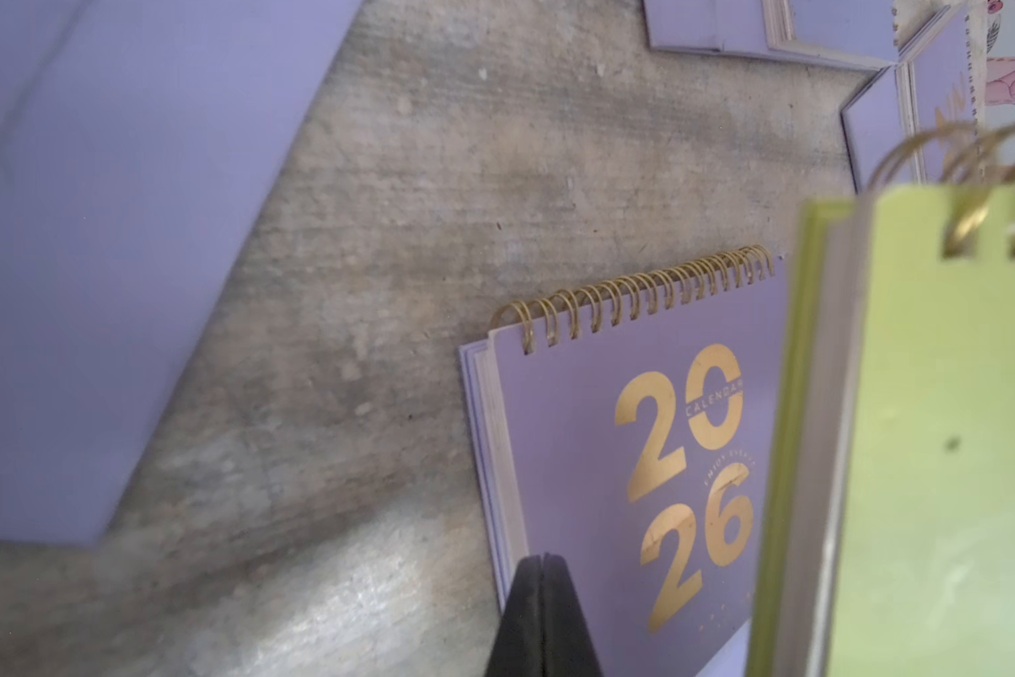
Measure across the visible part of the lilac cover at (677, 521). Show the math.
Real span ≈ 12.4 cm
Endpoints: (640, 317), (703, 665)
Span in the image = √((703 − 640)² + (665 − 317)²) = 354 px
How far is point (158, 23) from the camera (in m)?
0.082
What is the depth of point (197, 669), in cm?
9.1
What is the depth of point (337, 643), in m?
0.107
